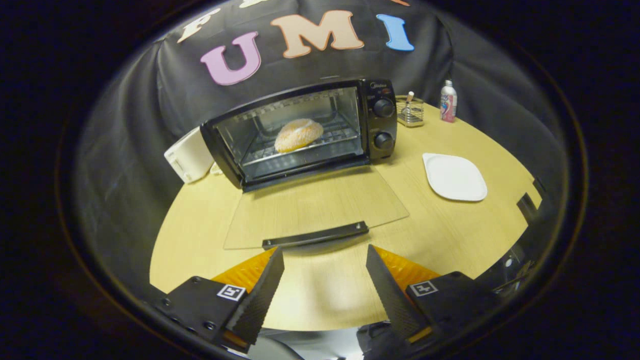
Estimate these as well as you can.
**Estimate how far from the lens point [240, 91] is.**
Estimated at 58.0 centimetres.

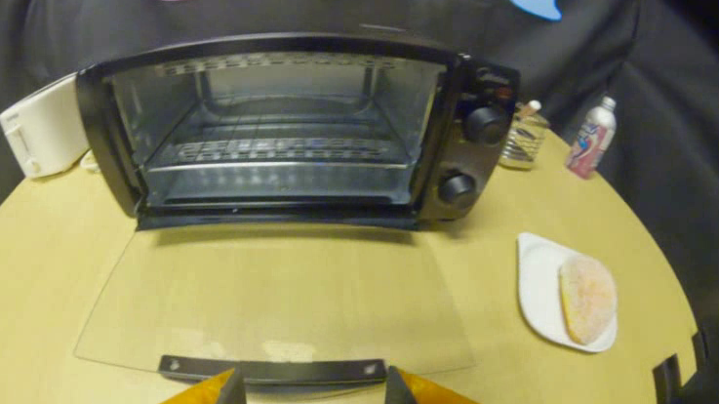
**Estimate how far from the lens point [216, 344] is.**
Estimated at 19.4 centimetres.

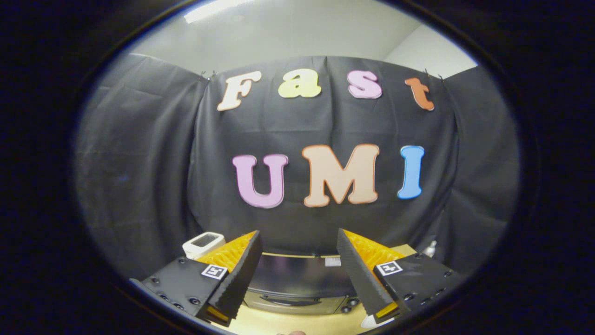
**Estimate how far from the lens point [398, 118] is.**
Estimated at 62.0 centimetres.

